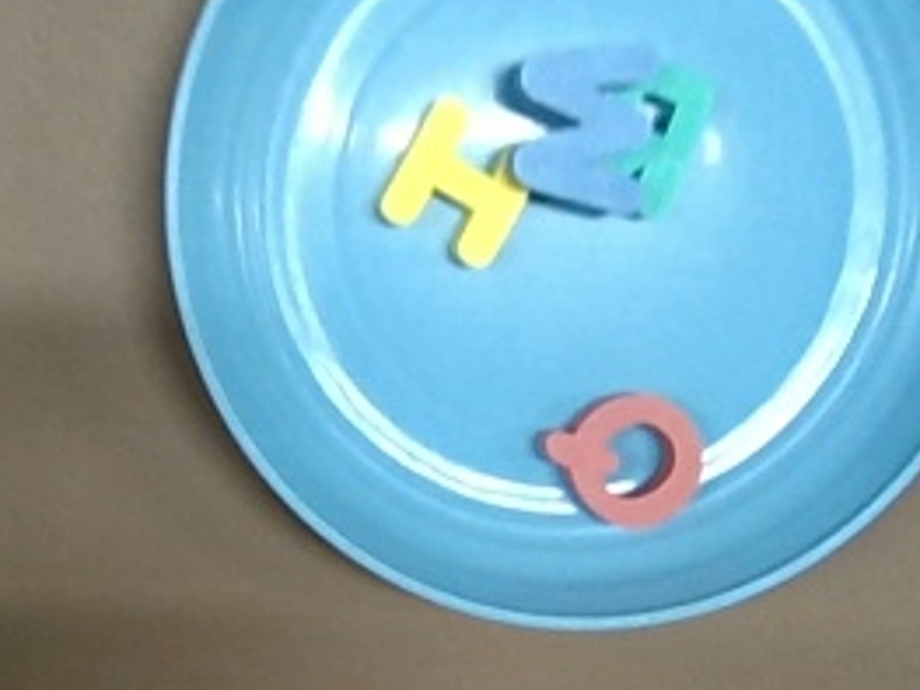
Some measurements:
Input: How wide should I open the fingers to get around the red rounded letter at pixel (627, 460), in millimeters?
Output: 33 mm
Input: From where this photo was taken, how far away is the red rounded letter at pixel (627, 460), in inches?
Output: 12.8 in
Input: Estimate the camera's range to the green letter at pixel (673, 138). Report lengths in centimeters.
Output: 31.5 cm
